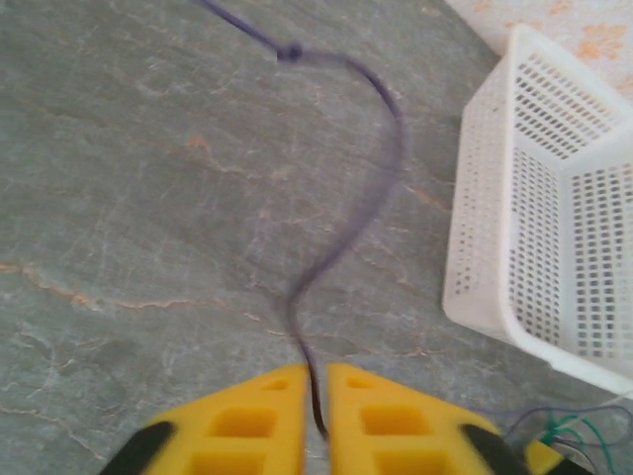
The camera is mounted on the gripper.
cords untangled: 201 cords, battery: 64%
What's the forward offset of the small knot at (289, 51) from the fingertips along the tool axis? [mm] Number only.
366
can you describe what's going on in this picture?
a yellow two-fingered gripper is over a grey stone-look surface with a few rusty veins, and a dark purple cord curves up from between its fingers. a white plastic basket full of small holes sits on the right. some thin green and dark wires are bunched up near the bottom right corner.
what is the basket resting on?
the basket is on a grey surface that looks like veined stone.
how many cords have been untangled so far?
201 cords
Which way is the small knot at (289, 51) from the gripper, left or right?
left
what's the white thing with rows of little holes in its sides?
a plastic basket
vertical offset, wrist-cam image, gripper line to the small knot at (289, 51)
[mm]
71 up
